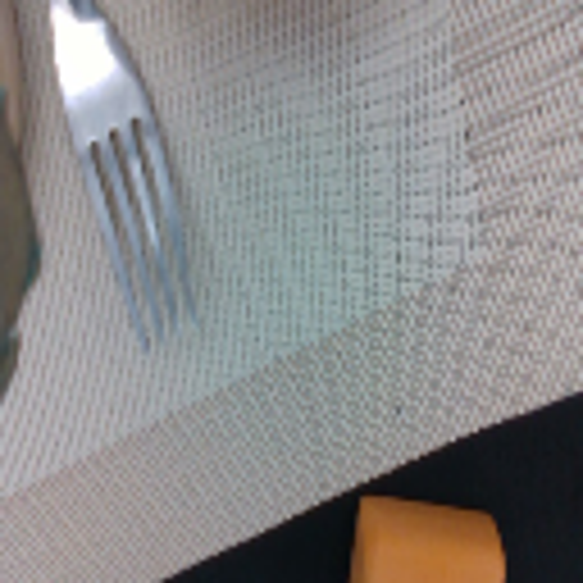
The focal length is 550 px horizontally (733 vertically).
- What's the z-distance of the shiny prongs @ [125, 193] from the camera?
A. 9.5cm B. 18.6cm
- B. 18.6cm
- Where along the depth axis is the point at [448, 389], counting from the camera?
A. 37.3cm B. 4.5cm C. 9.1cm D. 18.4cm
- D. 18.4cm
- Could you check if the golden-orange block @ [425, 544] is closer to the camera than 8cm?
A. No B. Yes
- A. No
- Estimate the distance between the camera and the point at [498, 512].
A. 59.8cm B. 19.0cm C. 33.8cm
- B. 19.0cm
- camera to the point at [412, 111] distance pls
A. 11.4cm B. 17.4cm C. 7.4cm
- B. 17.4cm
